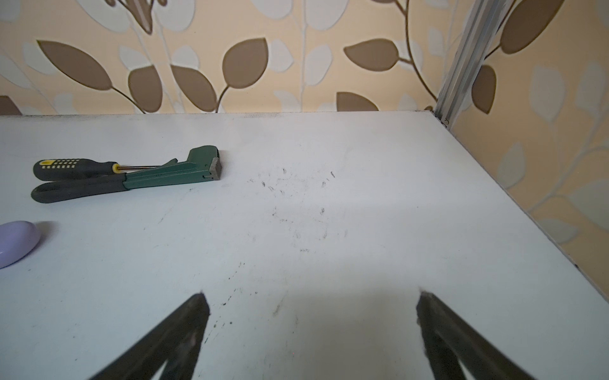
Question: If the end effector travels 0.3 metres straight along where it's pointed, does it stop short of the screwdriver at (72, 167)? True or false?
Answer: False

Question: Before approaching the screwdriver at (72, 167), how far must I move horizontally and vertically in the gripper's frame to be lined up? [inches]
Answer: It's 12.4 inches to the left and 0.8 inches down in the gripper's frame.

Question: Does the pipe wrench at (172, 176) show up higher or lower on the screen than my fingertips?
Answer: In the image, the pipe wrench at (172, 176) appears higher than the fingertips.

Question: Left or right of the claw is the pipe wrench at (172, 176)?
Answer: Left, no doubt.

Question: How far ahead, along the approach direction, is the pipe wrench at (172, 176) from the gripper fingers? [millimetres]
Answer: Around 198 millimetres forward.

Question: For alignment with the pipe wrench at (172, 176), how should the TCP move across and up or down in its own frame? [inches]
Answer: To center the pipe wrench at (172, 176) on the tool axis, the gripper moves 7.2 inches to the left and 1.3 inches down.

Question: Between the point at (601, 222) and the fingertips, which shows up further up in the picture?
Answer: In the picture, the point at (601, 222) appears further up.

